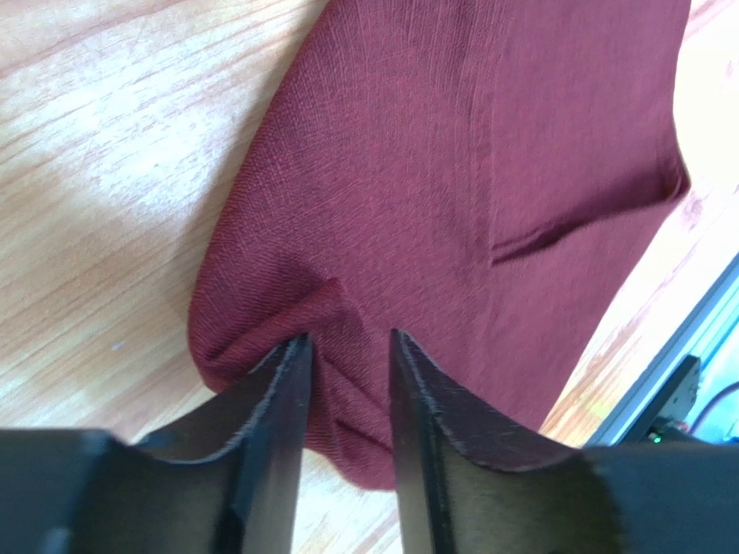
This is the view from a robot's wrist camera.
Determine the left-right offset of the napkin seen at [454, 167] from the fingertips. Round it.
I'd say 4 centimeters to the right.

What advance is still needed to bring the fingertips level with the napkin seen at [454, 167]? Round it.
7 centimeters in the pointing direction.

